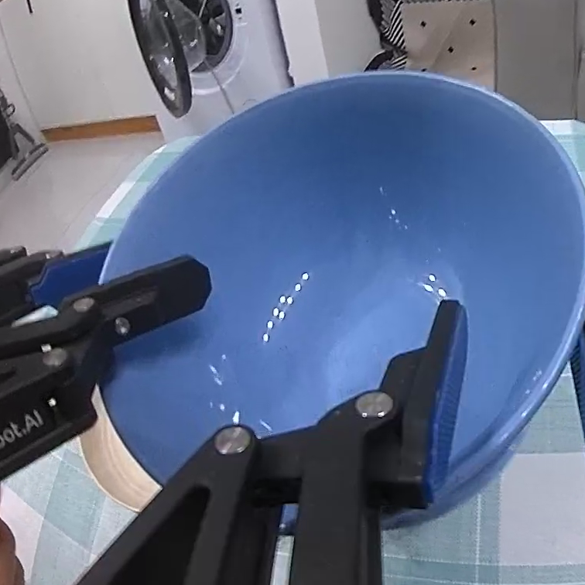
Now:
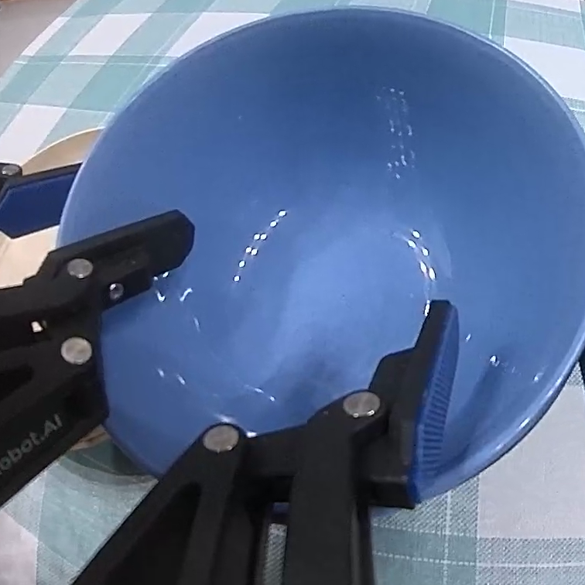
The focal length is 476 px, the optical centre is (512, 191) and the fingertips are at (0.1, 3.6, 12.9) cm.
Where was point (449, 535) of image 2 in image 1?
[478, 564]
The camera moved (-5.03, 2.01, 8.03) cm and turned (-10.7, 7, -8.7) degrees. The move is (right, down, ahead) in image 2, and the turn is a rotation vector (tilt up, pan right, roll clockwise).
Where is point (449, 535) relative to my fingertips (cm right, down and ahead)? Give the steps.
Same point in image 1: (478, 564)
Lens distortion: too large to triangulate
Depth ≈ 16.3 cm
Right of the camera ≈ -2.7 cm
Down from the camera ≈ 14.7 cm
From the fingertips = (right, down, depth) - fingertips = (-2.7, 14.7, 16.3) - (0.1, 3.6, 12.9) = (-2.8, 11.1, 3.4) cm
Between the fingers? no
